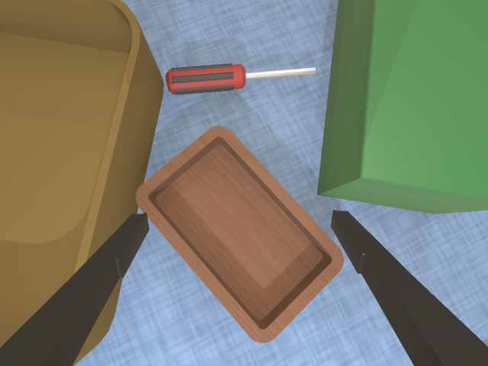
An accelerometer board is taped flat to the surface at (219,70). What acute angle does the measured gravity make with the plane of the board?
82°

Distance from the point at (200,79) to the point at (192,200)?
0.094m

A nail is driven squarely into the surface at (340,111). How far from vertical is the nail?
90°

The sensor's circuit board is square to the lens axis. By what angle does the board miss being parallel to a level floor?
10°

